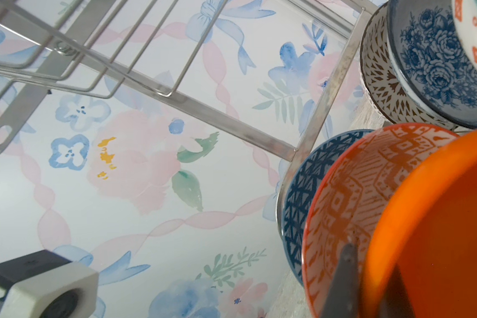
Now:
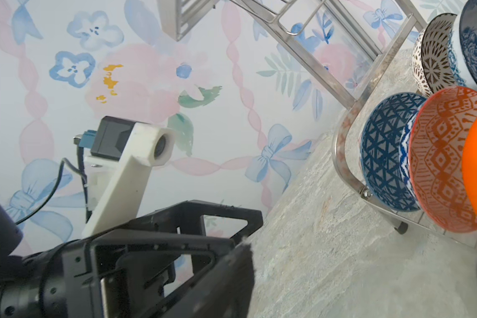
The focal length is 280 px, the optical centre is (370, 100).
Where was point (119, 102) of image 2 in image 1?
[120, 174]
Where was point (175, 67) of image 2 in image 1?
[167, 124]
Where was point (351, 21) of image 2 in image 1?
[343, 23]
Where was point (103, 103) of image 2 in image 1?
[105, 179]
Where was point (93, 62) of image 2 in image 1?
[87, 141]
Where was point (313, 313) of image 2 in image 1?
out of view
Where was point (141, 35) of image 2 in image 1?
[126, 102]
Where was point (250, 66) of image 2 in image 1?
[244, 103]
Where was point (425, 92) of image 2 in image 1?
[384, 119]
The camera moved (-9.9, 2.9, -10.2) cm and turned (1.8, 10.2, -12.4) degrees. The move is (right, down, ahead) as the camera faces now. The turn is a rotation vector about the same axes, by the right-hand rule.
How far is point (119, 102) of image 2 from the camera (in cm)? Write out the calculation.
Same point in image 1: (120, 174)
Lens distortion: small, but non-square pixels can throw off triangulation
Depth by eye ≈ 54.1 cm
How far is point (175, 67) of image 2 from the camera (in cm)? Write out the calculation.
Same point in image 1: (167, 124)
Lens distortion: small
With the camera's turn undone = (167, 124) rotated by (-1.8, -10.2, 12.4) degrees = (77, 80)
Shift in x = 77 - 175 = -98 px
Pixels from centre = 77 - 370 = -293 px
Depth = (focal length · move right - pixels from centre · move ahead) / shift = (280 · (-9.9) - (-293) · (-10.2)) / (-98) = (-2772 - 2988.6) / (-98) = -5760.6 / (-98) = 58.8 cm
